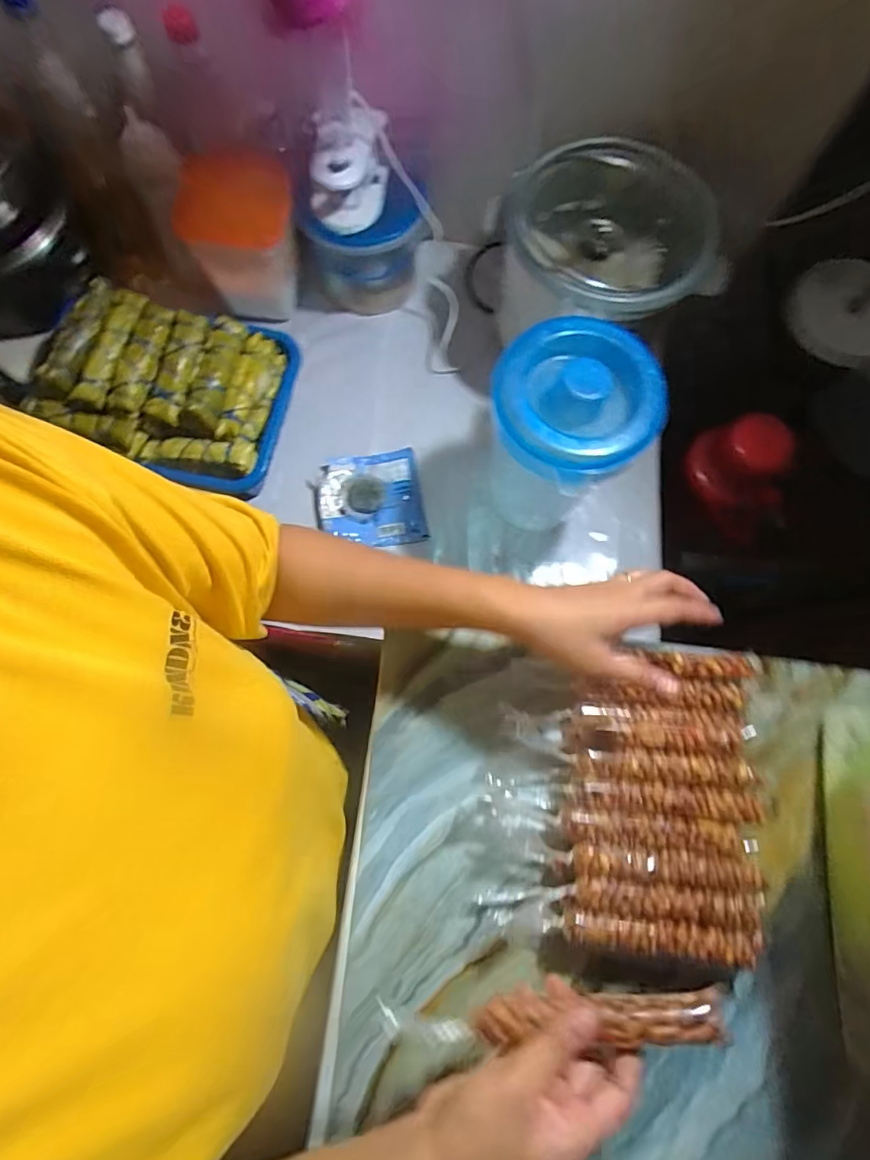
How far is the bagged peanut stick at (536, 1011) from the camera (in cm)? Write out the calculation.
Edges: (385, 1023), (722, 1018)
Physical size: about 20.8 cm
Size in the image = sqrt((722 - 385)^2 + (1023 - 1018)^2) = 337 px
Focal length: about 530 px
Depth = focal length * physical size / size in the image = 530 * 20.8 / 337 = 32.7 cm
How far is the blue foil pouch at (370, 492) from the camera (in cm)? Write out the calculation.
Edges: (313, 498), (422, 498)
Physical size: about 15.2 cm
Size in the image = 422 - 313 = 109 px
Depth = focal length * physical size / size in the image = 530 * 15.2 / 109 = 73.9 cm
